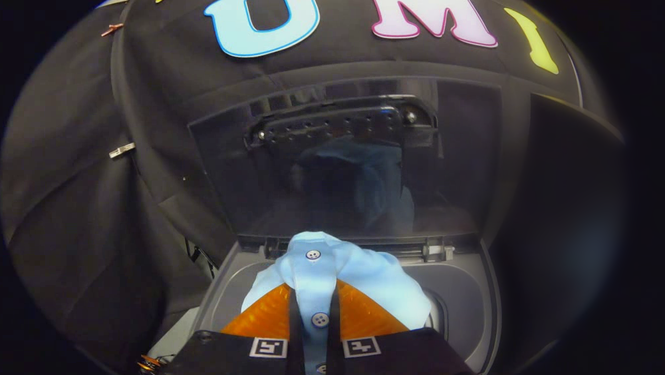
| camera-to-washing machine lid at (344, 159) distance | 22 cm |
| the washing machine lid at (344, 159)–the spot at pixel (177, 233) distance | 92 cm |
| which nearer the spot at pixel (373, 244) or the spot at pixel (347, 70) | the spot at pixel (373, 244) |
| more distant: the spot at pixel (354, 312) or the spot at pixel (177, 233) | the spot at pixel (177, 233) |
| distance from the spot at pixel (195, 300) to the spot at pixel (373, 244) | 115 cm |
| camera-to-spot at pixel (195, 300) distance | 85 cm |
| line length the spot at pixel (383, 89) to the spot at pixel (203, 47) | 57 cm |
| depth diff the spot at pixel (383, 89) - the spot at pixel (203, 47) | -22 cm |
